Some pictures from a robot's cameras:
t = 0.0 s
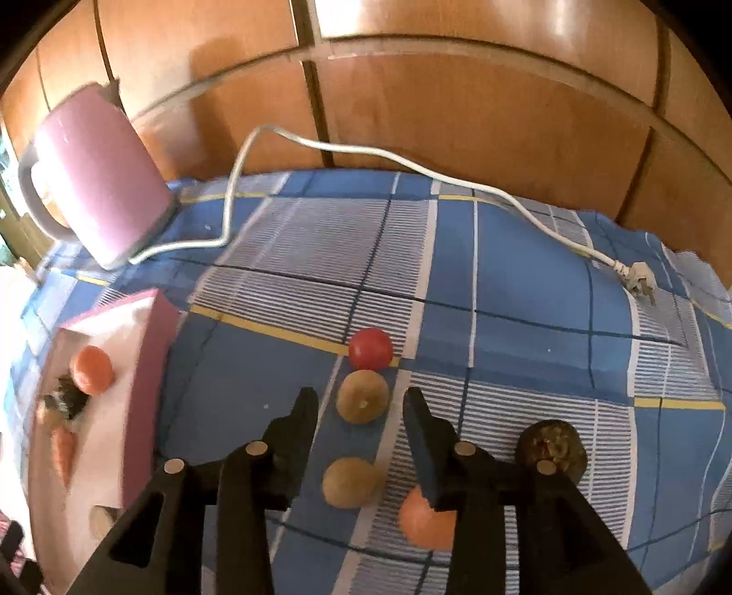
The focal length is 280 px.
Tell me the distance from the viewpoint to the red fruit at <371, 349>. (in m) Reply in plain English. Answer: Estimated at 0.149 m.
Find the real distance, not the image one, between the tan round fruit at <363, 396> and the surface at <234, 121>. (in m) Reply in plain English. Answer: It's about 0.367 m.
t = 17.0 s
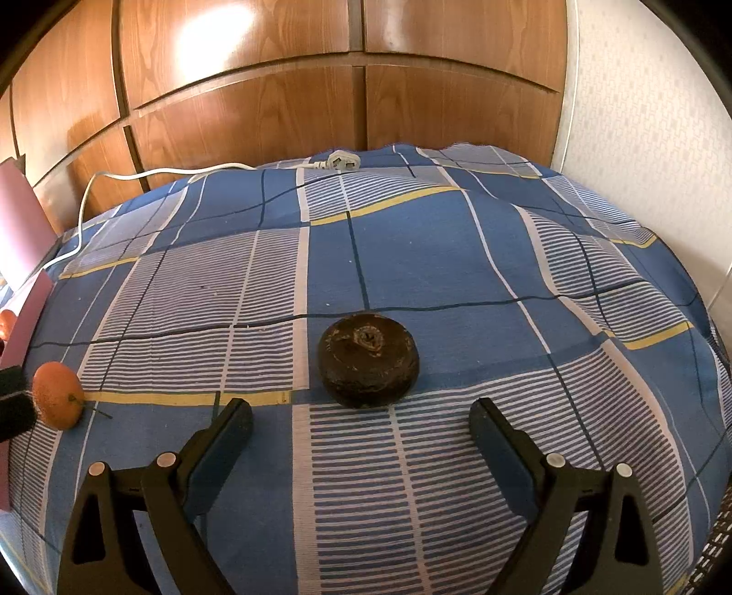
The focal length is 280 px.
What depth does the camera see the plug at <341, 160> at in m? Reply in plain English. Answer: Around 0.277 m.
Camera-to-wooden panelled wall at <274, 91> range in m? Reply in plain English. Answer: Roughly 0.292 m.
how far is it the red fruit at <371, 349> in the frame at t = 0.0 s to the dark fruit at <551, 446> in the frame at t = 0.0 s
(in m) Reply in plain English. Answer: I'd say 0.110 m.
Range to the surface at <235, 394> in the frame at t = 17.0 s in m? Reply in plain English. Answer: Depth: 0.118 m.
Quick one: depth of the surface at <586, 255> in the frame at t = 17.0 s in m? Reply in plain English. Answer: Looks like 0.153 m.
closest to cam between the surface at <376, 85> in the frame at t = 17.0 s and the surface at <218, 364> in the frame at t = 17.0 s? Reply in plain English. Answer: the surface at <218, 364> in the frame at t = 17.0 s
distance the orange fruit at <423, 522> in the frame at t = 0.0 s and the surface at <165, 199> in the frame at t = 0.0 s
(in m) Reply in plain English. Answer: I get 0.400 m.
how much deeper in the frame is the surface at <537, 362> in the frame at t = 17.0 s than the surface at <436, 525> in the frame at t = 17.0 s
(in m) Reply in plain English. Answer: 0.048 m more distance.
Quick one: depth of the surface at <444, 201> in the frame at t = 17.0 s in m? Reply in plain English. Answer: Somewhere near 0.194 m.
